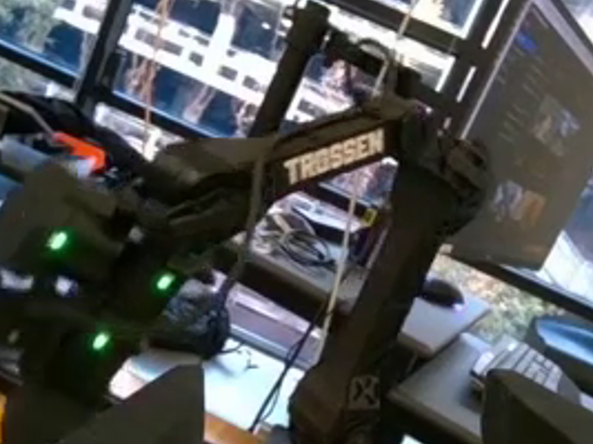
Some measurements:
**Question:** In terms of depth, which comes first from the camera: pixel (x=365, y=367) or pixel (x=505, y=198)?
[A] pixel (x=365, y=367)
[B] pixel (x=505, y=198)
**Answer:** [A]

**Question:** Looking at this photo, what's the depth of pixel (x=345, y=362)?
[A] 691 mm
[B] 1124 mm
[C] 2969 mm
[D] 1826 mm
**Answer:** [A]

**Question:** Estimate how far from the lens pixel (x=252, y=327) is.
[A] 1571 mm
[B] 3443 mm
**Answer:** [B]

